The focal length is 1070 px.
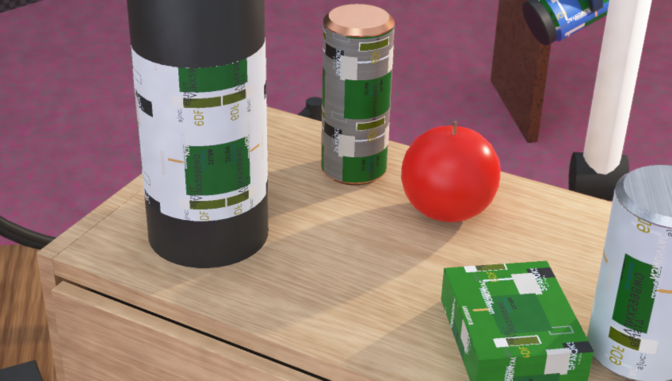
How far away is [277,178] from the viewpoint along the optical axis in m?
0.855

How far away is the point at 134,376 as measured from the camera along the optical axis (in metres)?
0.757

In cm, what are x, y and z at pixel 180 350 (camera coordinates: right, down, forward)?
(-10.4, 10.7, 71.8)

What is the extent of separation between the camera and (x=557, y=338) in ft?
2.141

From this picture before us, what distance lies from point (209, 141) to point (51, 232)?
2179mm

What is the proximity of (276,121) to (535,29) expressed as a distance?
2.240 ft

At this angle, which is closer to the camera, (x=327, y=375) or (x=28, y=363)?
(x=327, y=375)

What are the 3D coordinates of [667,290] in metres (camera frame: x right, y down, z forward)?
(0.191, 0.058, 0.619)

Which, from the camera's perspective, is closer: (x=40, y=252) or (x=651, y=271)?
(x=651, y=271)

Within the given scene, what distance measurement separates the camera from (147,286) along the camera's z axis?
0.734m

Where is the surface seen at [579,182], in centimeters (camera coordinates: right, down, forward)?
(28.8, -0.9, 126.7)

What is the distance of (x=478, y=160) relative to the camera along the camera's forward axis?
770mm

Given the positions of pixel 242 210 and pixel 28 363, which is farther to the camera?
pixel 28 363

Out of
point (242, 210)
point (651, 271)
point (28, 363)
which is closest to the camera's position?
point (651, 271)

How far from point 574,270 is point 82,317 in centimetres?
34.9

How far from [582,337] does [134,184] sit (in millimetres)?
373

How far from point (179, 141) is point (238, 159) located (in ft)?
0.139

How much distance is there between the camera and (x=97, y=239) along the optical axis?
2.557ft

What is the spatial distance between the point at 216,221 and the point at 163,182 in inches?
1.76

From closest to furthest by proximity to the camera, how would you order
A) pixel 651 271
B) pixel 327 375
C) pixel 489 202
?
pixel 651 271 < pixel 327 375 < pixel 489 202

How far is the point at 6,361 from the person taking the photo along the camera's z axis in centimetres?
117.6

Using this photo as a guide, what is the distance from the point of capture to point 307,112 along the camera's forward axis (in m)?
1.100

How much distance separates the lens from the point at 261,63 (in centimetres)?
70.1
